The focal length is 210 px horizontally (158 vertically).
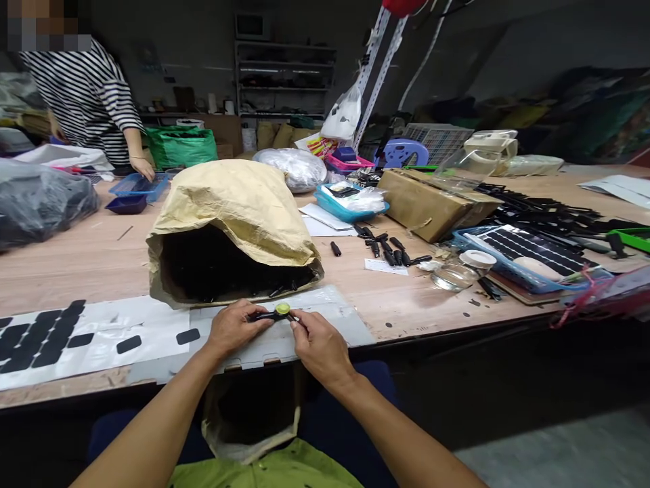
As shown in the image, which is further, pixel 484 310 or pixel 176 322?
pixel 484 310

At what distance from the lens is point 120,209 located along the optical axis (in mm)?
621

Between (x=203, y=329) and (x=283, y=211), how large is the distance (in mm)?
374

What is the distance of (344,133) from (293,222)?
0.979m

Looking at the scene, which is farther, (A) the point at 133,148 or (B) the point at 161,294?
(A) the point at 133,148

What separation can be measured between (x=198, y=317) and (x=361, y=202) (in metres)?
0.683

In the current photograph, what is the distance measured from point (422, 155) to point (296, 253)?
175.0 centimetres

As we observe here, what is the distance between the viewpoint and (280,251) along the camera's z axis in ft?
1.459

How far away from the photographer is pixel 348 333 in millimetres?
441

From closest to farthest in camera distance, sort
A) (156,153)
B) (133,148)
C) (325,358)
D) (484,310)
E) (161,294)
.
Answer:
1. (325,358)
2. (161,294)
3. (484,310)
4. (133,148)
5. (156,153)

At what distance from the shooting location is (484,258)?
0.559 metres

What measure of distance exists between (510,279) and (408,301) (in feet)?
0.958

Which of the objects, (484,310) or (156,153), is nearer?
(484,310)

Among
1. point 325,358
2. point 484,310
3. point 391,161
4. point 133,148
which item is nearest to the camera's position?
point 325,358

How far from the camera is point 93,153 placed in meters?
0.796

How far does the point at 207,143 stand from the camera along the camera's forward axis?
1.020 m

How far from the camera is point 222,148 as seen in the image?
2.635 m

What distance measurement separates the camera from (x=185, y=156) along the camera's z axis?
964 millimetres

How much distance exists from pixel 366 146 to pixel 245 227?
4129 mm

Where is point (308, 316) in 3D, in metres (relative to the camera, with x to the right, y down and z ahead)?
(-0.030, 0.163, 0.364)

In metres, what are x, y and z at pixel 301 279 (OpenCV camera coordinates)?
(-0.057, 0.111, 0.497)

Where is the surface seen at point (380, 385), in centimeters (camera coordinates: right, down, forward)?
(10.7, 38.3, 47.9)

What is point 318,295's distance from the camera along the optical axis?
1.654 feet
